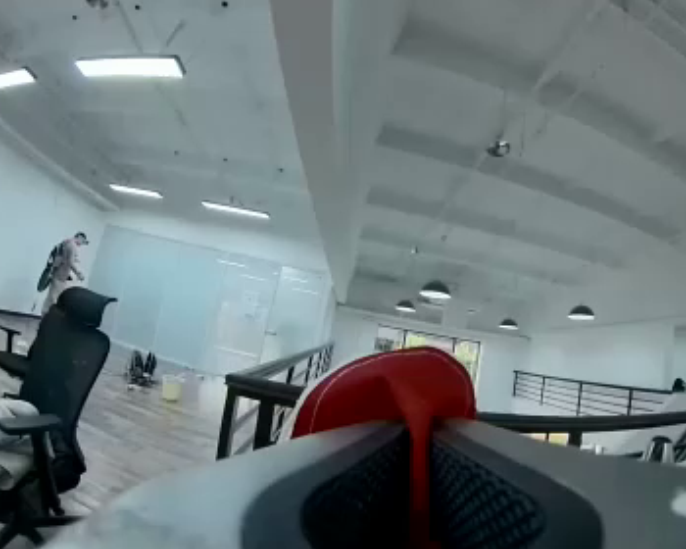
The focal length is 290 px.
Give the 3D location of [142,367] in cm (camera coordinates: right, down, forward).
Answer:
(-283.9, 127.6, 383.3)

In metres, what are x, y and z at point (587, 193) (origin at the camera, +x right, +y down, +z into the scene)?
(3.438, -1.192, 3.266)

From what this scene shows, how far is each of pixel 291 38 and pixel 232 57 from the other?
8.439 feet

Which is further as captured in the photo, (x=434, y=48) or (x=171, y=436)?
(x=171, y=436)

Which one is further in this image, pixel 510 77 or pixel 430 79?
pixel 430 79

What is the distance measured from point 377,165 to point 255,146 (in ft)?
6.22

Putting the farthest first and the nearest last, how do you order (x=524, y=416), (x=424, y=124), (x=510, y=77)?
1. (x=424, y=124)
2. (x=510, y=77)
3. (x=524, y=416)

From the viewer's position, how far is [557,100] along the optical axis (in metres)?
2.03

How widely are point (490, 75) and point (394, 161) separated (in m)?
1.86

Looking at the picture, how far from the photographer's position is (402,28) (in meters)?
2.01

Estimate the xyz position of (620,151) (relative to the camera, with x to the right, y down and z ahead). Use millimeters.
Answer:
(3106, -1444, 2330)

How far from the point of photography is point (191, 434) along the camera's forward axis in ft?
8.92

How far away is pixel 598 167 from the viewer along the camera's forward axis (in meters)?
2.70

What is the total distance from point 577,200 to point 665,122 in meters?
1.71

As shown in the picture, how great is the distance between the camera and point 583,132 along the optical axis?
2.34 metres

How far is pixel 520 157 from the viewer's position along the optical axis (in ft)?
10.22

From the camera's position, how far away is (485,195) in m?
3.97

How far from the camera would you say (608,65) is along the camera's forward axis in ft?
5.02

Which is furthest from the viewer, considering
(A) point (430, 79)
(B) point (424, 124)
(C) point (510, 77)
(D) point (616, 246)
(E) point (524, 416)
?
(D) point (616, 246)

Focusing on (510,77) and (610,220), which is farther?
(610,220)

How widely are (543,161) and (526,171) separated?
0.32 meters

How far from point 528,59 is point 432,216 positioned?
3010mm

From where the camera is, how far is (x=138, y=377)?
11.996 ft
